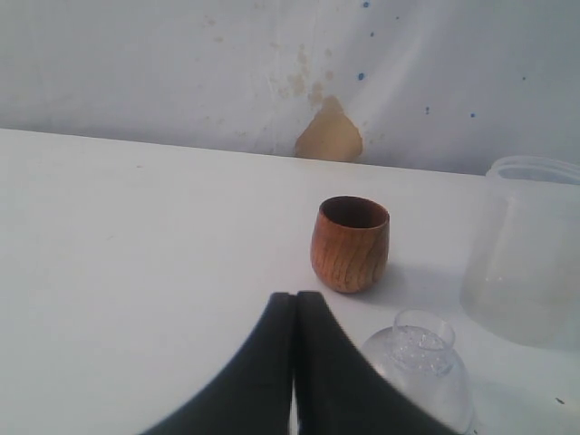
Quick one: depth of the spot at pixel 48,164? 656 mm
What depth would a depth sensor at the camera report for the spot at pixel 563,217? 332 mm
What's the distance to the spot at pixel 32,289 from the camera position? 411 mm
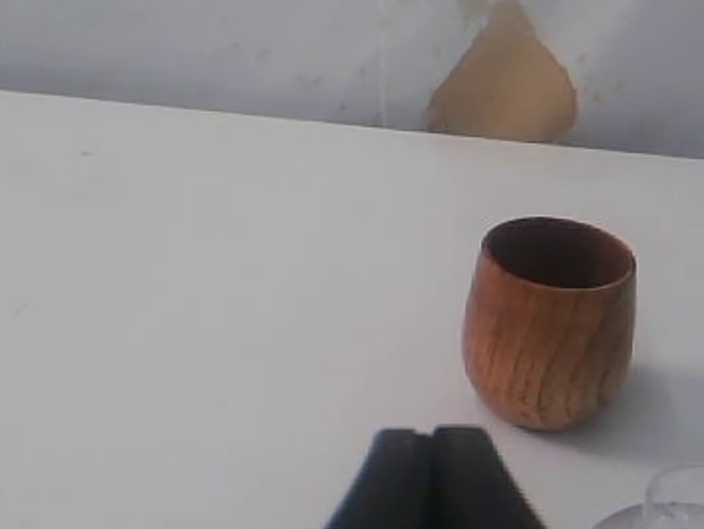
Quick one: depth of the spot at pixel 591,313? 385 mm
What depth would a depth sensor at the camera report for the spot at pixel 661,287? 552 mm
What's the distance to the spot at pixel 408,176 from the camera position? 674 mm
